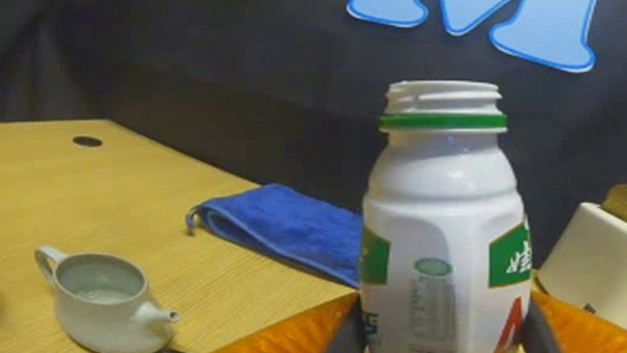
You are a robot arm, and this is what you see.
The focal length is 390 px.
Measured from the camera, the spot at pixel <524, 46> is 47.8 centimeters away.
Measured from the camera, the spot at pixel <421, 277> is 10.4 centimeters away.
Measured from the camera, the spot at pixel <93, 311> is 18.0 centimeters away.
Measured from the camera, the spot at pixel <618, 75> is 42.9 centimeters away.
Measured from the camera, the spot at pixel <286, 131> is 65.1 centimeters away.
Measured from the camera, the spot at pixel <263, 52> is 64.2 centimeters away.
